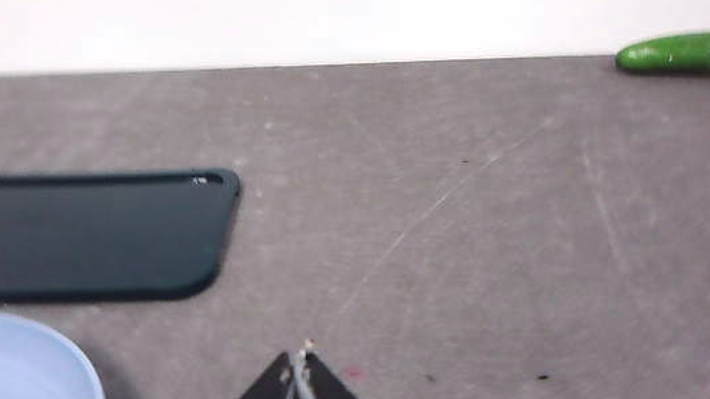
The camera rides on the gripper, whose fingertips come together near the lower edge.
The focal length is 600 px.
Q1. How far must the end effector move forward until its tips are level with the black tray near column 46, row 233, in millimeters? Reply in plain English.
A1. The remaining forward travel before the fingers are even with the black tray near column 46, row 233 is 293 mm.

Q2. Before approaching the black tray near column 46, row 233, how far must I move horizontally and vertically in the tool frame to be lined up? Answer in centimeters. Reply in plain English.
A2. Aligning the claw with the black tray near column 46, row 233 in the end effector's frame takes 17.4 cm to the left and 6.9 cm down.

